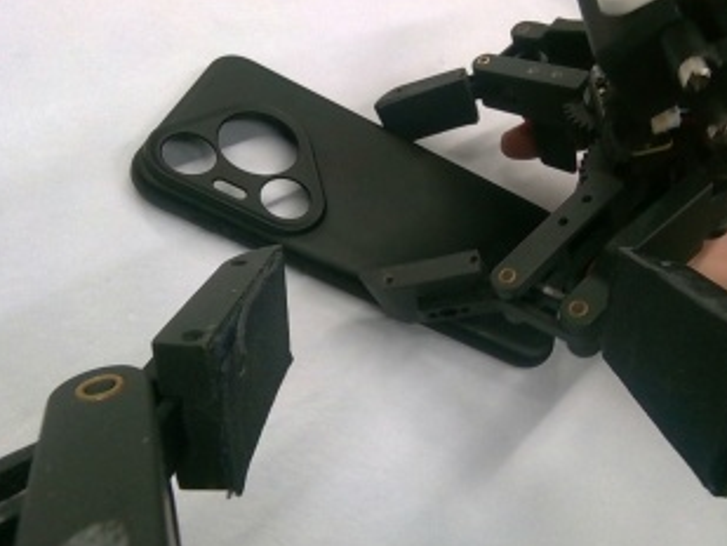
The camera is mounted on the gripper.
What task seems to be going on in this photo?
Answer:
Robotic grippers seem to be grasping or handling a phone case on a white surface.
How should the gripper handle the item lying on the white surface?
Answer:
It should grip the item gently by its long side edges, without squeezing hard enough to bend it.
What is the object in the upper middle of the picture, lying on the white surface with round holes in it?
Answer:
It is a black phone case with camera cutouts.
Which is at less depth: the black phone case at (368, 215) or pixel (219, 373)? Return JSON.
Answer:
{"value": "pixel (219, 373)"}
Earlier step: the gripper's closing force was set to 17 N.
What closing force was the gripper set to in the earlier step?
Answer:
The gripper's closing force was set to 17 N.
